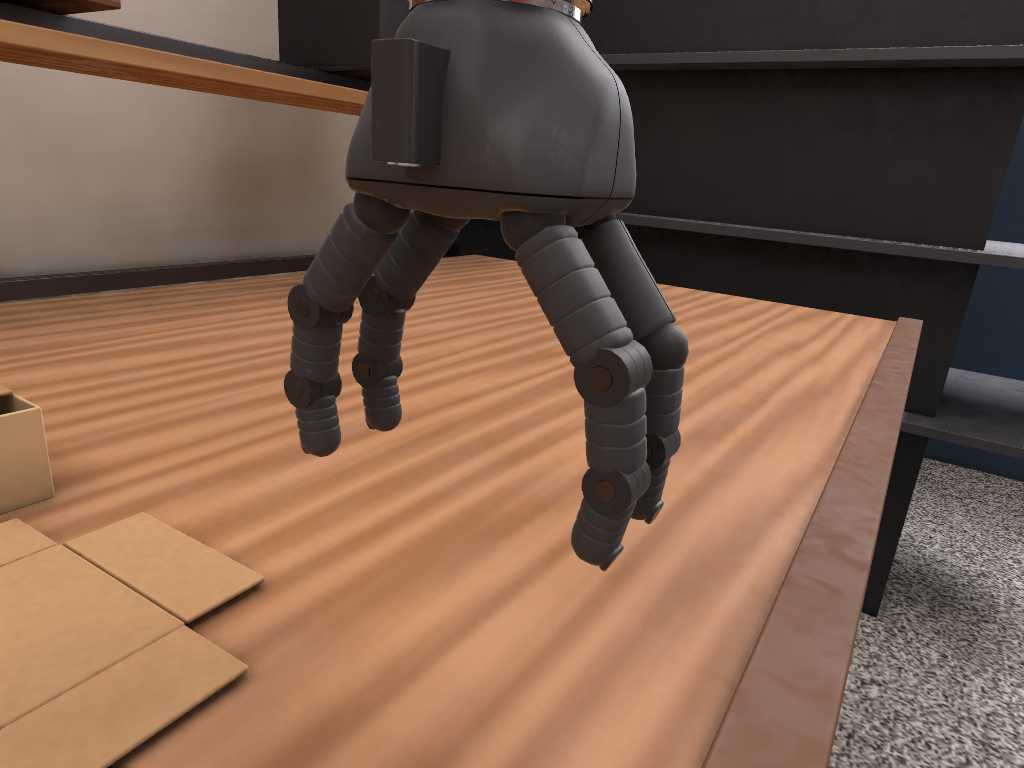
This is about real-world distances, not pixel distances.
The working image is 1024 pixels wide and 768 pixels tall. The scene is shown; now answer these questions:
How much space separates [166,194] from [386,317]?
1110mm

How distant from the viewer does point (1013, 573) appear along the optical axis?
203.6 centimetres

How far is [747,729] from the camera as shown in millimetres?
262

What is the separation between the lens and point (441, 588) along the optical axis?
35.1cm

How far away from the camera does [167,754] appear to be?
243mm

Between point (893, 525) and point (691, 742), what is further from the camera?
point (893, 525)

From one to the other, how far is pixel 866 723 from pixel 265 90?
64.72 inches

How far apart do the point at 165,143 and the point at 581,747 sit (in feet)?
4.06

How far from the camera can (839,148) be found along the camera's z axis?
1.57 meters

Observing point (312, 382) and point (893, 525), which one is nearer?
point (312, 382)

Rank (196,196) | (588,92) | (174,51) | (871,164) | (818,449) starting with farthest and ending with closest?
(871,164) > (196,196) > (174,51) > (818,449) > (588,92)

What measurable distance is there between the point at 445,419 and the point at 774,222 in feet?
4.58

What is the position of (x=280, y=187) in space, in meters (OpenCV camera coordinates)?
(-0.484, -0.411, 1.376)

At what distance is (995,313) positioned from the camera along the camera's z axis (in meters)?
2.66

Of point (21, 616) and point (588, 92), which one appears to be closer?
point (588, 92)

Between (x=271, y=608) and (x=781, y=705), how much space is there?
0.24 metres

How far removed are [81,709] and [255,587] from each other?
0.314ft

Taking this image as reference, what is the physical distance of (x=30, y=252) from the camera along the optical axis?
102.3cm

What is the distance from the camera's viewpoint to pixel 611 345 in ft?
0.60

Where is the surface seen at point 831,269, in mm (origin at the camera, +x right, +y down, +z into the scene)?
(796, -285, 1639)

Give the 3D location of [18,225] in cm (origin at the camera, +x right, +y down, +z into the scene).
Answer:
(-75.1, -24.1, 100.1)

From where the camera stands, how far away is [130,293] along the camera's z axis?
972mm

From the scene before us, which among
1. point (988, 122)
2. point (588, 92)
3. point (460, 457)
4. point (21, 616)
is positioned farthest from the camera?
point (988, 122)
